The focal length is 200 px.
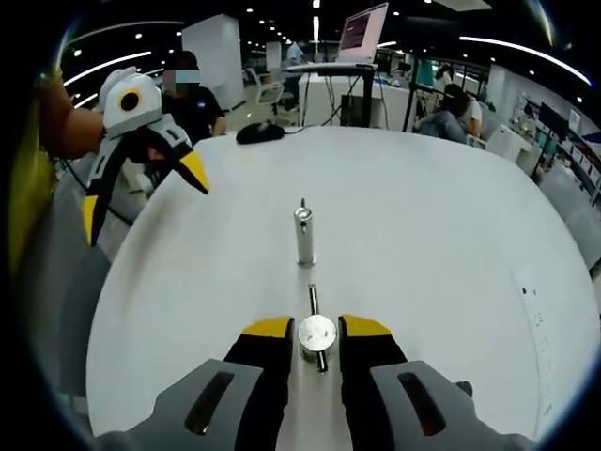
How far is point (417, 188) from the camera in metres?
0.28

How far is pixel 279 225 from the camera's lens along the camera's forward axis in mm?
228

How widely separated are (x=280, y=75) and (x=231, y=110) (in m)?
1.33

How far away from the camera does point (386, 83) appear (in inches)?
63.94

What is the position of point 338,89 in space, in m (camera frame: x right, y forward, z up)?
(0.271, 1.542, 1.323)

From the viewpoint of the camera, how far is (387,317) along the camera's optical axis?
6.00 inches

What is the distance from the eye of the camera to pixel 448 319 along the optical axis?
0.14 m

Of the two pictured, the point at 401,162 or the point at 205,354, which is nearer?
the point at 205,354

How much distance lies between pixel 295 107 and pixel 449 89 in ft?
8.06

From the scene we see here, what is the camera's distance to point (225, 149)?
39.1cm

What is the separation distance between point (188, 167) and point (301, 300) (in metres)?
0.17

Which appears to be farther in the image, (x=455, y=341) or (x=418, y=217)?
(x=418, y=217)

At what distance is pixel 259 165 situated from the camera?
1.079 ft

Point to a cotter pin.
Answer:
(314, 303)

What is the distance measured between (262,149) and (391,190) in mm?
261

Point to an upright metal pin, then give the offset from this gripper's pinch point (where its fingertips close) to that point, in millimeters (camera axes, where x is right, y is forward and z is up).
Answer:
(303,238), offset (-9, 34, 55)

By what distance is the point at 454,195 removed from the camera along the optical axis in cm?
27.2

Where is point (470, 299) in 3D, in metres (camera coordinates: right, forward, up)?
(0.172, 0.151, -0.075)

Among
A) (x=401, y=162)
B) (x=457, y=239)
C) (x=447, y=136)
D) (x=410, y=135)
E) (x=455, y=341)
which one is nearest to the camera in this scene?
(x=455, y=341)
